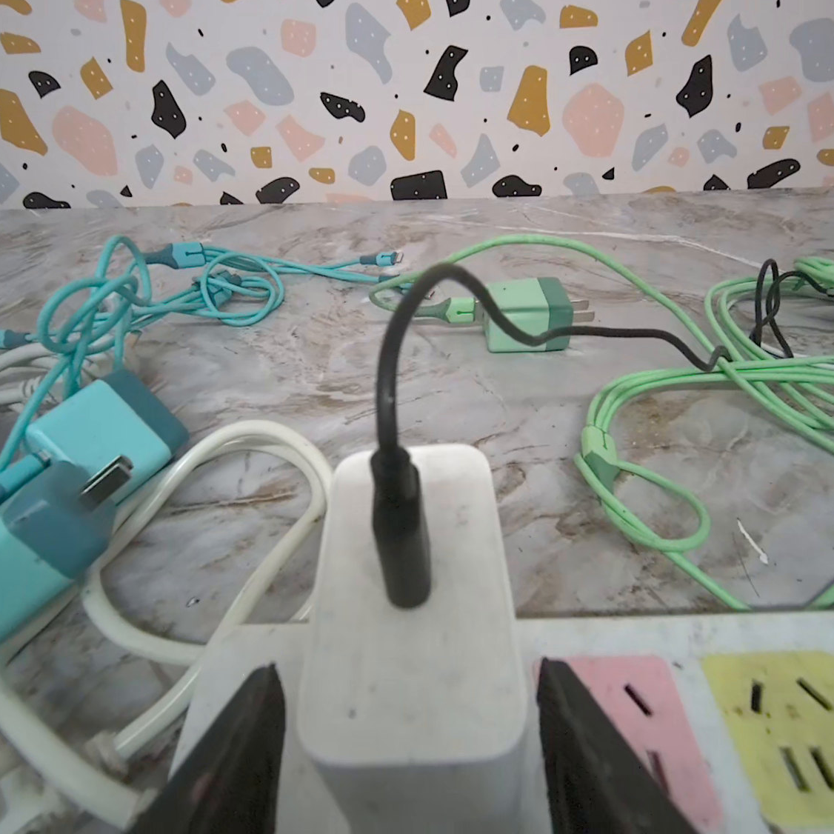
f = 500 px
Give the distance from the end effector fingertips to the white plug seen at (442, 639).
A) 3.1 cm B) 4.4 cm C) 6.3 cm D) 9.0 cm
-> A
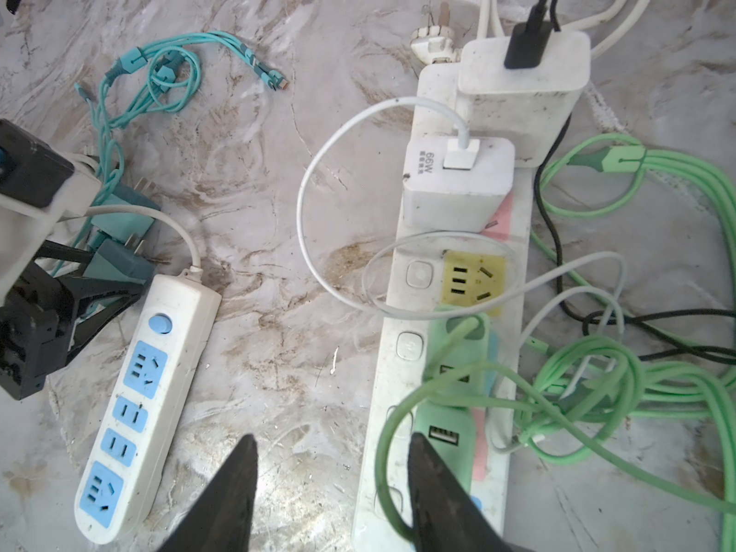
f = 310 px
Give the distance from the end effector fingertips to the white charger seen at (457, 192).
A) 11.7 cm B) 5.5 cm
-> A
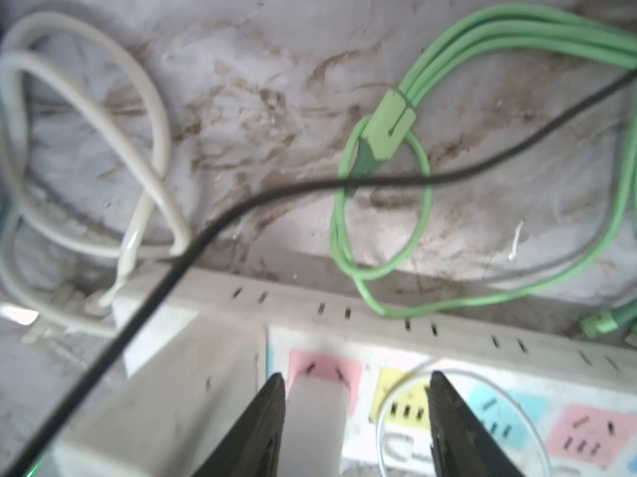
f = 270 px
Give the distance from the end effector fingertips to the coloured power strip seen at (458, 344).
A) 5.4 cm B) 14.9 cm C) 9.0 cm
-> A
